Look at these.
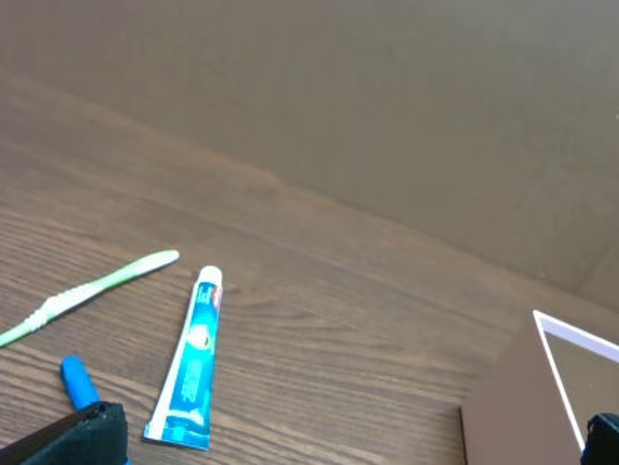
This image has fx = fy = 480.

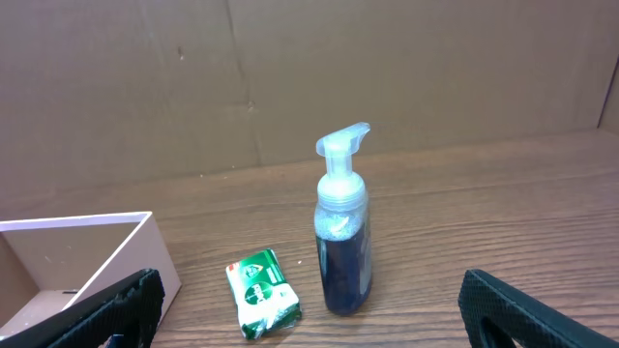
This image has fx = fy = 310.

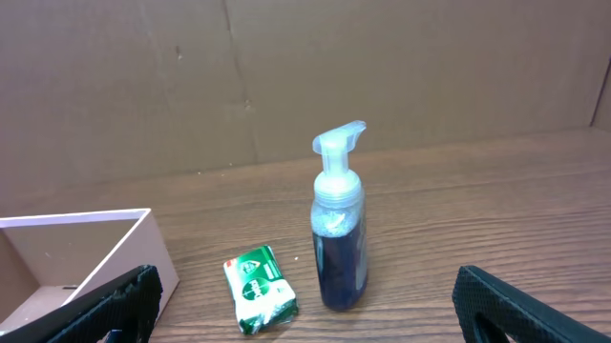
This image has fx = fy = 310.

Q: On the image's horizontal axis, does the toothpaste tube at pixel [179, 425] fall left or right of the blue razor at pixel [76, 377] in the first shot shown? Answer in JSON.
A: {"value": "right"}
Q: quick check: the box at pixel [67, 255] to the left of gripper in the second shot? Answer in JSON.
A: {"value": true}
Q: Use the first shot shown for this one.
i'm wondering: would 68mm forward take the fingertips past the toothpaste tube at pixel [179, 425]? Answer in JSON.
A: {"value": false}
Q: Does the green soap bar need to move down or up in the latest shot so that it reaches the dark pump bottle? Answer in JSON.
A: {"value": "up"}
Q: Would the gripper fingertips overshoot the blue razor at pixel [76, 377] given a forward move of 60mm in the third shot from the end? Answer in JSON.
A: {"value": false}
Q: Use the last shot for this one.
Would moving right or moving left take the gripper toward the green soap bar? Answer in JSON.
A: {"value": "left"}
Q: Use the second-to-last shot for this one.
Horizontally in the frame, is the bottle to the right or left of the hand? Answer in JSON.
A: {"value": "right"}
